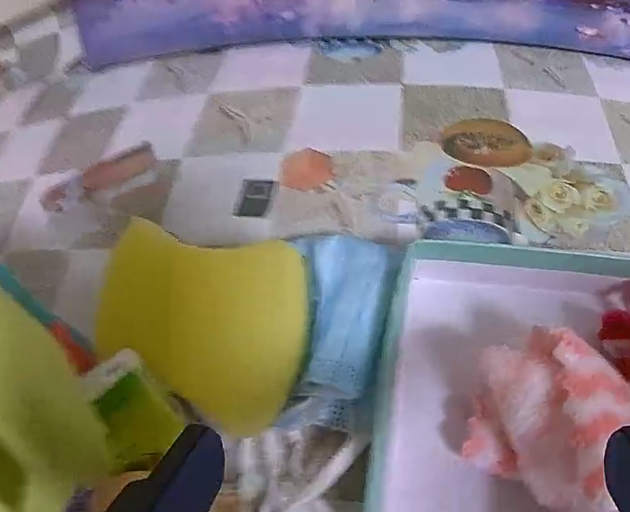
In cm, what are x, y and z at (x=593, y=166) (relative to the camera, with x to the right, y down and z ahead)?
(15.8, -5.5, 24.4)

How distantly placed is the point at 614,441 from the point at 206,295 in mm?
148

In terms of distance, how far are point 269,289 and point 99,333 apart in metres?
0.089

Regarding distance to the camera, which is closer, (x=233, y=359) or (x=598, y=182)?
(x=233, y=359)

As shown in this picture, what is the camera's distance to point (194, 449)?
97 mm

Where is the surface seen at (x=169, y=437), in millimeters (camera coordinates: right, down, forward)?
(-58, 67, 172)

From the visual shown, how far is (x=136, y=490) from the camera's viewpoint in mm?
83

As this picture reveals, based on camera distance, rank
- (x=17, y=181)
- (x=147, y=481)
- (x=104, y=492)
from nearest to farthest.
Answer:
(x=147, y=481), (x=104, y=492), (x=17, y=181)

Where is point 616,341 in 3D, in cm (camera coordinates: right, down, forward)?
(12.7, 3.6, 17.5)

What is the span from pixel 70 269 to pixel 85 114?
0.474 ft

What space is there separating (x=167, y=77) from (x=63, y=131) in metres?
0.093

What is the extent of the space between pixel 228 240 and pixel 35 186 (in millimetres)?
177

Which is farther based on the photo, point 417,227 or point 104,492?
point 417,227

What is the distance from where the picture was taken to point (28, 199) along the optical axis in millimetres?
308

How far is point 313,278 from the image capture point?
0.211m

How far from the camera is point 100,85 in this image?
0.362 metres

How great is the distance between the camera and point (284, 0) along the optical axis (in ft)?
1.046

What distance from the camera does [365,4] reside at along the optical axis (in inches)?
12.27

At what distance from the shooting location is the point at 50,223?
0.955ft

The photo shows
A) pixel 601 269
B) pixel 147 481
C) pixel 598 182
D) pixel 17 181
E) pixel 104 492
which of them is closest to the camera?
pixel 147 481

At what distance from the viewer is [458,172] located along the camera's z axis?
0.836 feet

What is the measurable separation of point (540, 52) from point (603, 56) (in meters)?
0.053

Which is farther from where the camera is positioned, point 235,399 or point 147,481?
point 235,399
